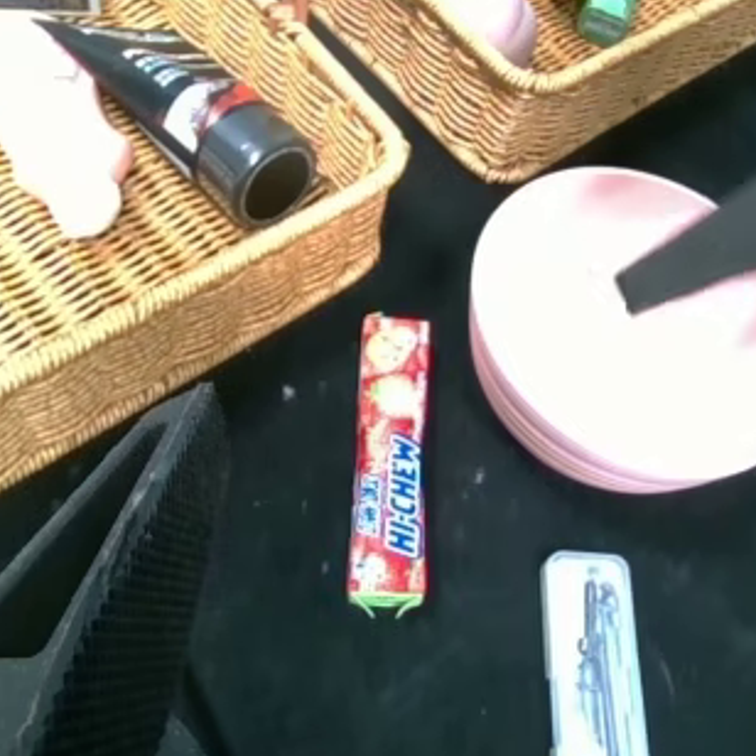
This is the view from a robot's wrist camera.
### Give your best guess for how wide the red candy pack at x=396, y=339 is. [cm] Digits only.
2.5

